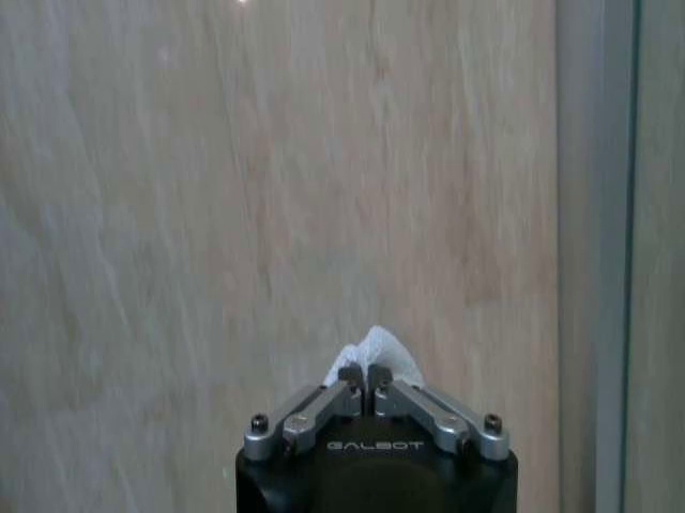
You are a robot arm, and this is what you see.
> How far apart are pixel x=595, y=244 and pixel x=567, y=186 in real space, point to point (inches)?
Looks like 1.5in.
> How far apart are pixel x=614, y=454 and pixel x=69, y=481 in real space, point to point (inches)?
Looks like 17.6in.
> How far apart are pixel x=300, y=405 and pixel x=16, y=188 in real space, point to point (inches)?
Looks like 9.9in.
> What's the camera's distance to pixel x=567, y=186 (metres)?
0.271m or so.
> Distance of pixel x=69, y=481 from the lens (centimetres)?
Close to 28.1cm.
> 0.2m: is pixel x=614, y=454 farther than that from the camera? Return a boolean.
True
